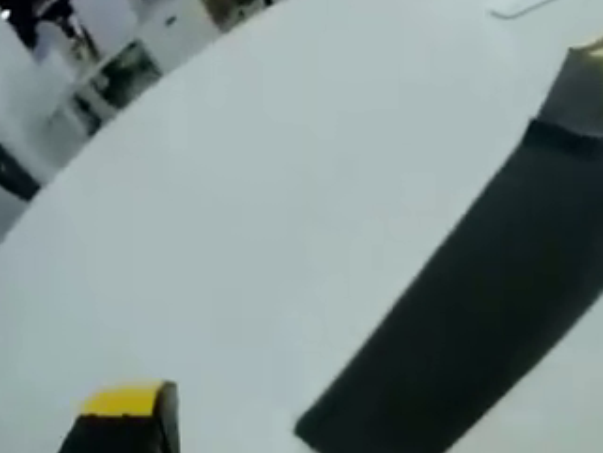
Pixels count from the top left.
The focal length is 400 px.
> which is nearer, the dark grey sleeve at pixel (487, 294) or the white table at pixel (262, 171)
The dark grey sleeve, by the look of it.
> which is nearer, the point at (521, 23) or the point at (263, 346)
The point at (263, 346), by the look of it.
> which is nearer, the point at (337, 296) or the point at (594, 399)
The point at (594, 399), by the look of it.
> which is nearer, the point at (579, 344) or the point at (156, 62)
The point at (579, 344), by the look of it.
